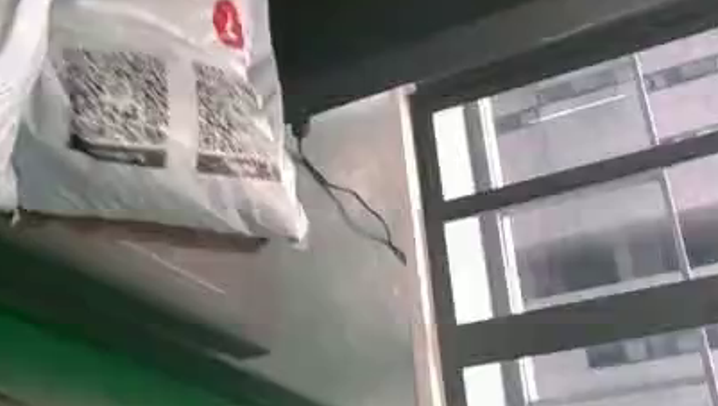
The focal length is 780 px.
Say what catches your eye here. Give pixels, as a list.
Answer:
- parcel (120,68)

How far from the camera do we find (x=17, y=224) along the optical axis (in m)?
0.312

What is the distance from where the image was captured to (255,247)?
1.533ft

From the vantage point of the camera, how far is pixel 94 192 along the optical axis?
34.2 cm

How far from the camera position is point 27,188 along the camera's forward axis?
32.0cm
